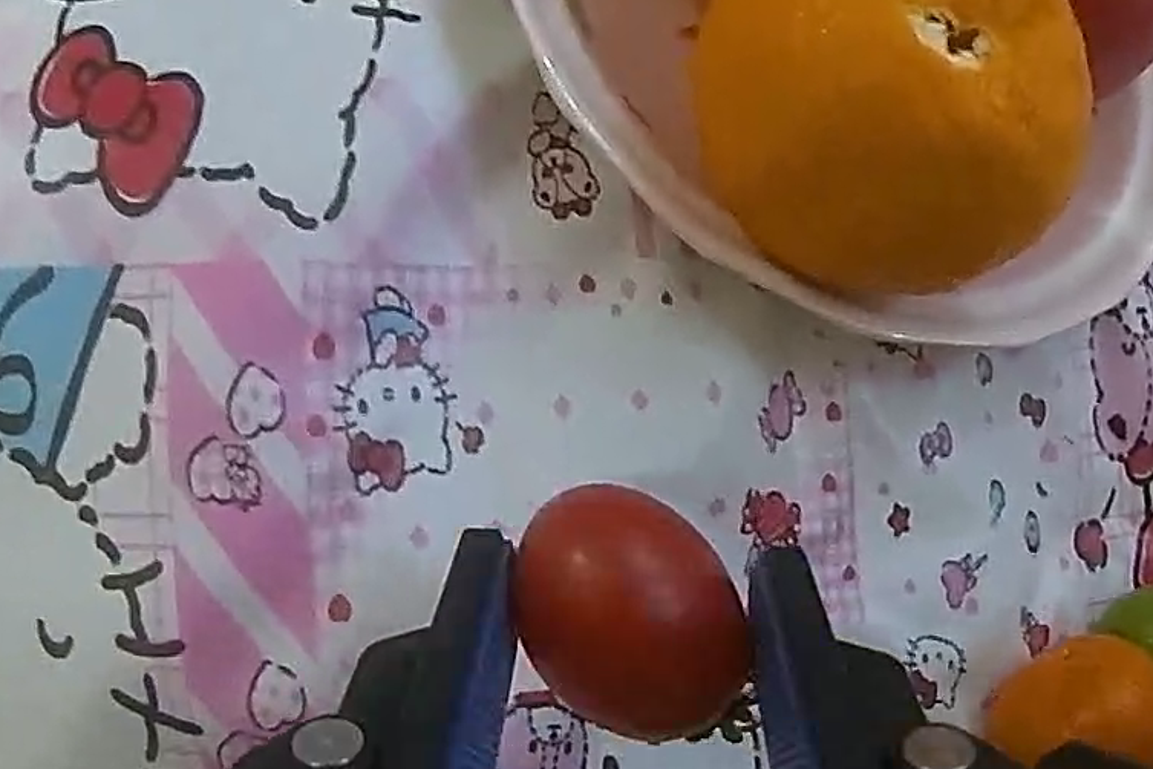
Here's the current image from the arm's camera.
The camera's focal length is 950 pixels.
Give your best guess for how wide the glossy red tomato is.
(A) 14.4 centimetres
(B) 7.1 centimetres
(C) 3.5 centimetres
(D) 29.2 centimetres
C
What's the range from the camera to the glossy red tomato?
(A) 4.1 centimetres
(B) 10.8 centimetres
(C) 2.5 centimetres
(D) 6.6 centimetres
B
